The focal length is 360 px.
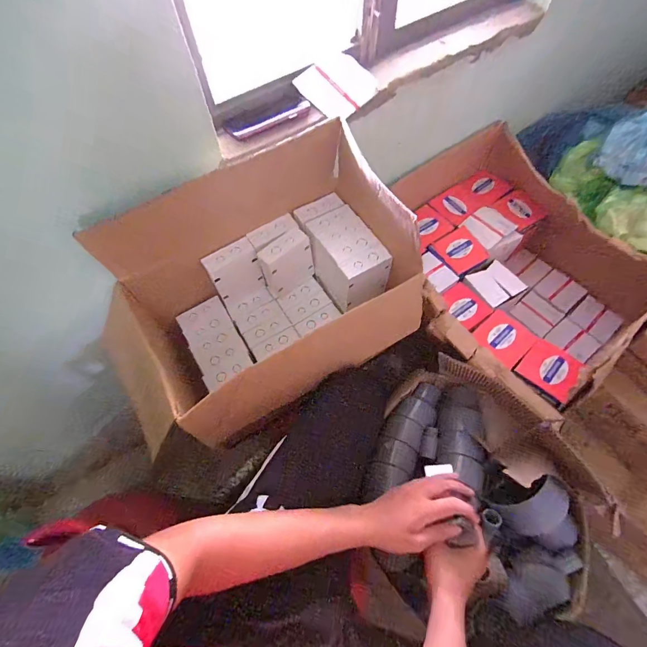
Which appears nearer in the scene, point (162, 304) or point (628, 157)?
point (162, 304)

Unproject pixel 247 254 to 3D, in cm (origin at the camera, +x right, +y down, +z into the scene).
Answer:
(-15.7, -14.2, 73.8)

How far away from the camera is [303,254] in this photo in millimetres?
761

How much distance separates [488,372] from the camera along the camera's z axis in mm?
714

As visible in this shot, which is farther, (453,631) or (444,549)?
(444,549)

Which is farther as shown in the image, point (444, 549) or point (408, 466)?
point (408, 466)

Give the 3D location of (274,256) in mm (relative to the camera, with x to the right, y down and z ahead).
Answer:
(-99, -135, 721)

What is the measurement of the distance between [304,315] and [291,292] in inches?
2.59

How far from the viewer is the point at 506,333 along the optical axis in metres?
0.872

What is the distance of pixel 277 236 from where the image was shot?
0.734 meters

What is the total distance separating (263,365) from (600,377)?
0.624 meters

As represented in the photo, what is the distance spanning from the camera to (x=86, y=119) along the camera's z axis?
19.75 inches

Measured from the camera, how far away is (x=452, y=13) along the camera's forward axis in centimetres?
81.2

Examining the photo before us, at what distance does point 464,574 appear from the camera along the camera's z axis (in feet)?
1.558

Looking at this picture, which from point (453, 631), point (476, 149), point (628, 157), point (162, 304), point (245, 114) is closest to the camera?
point (453, 631)

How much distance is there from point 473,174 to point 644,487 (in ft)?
3.039

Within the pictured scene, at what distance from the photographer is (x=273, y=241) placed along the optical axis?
724 millimetres

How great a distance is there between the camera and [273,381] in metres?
0.596

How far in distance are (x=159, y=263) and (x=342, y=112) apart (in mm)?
454

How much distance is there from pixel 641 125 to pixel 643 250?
326 mm

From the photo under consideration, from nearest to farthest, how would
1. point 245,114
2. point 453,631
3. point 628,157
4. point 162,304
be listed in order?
point 453,631
point 245,114
point 162,304
point 628,157

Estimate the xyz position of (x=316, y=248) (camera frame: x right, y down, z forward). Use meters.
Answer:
(-0.015, -0.158, 0.753)

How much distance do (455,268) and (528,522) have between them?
0.601 m
